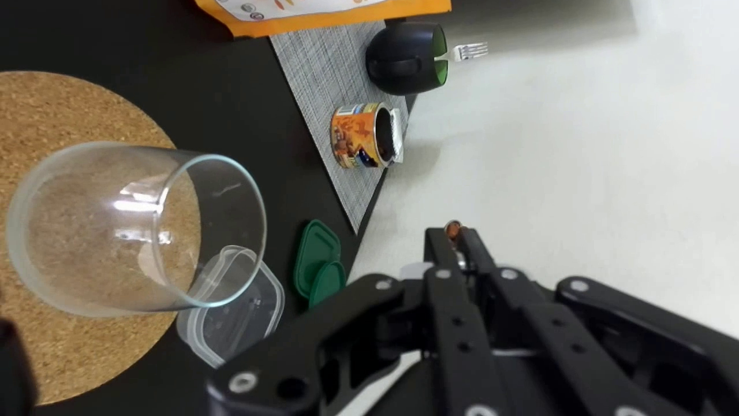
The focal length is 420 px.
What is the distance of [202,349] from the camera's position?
30.3 cm

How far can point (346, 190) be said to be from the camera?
582 millimetres

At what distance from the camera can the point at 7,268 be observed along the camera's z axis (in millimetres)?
212

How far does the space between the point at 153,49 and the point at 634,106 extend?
0.700m

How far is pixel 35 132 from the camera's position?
22.4 cm

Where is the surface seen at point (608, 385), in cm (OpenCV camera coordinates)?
(4.2, 3.1, 7.6)

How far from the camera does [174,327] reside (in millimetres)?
313

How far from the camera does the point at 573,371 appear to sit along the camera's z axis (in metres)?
0.081

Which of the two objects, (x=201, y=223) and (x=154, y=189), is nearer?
(x=154, y=189)

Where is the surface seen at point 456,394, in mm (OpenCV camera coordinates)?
(14, 32, 73)

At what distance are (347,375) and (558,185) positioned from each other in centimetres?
58.6

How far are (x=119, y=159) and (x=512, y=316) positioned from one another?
0.592 feet

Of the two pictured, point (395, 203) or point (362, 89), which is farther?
point (395, 203)

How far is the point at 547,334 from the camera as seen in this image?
0.093 m

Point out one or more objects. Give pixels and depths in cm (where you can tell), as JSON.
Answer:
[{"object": "round cork mat", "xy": [64, 107], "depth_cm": 23.8}, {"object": "slim metal spoon", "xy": [461, 260]}]

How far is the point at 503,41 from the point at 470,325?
0.979m

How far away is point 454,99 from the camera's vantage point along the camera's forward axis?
0.843 meters

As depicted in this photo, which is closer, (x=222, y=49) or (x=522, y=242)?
(x=222, y=49)
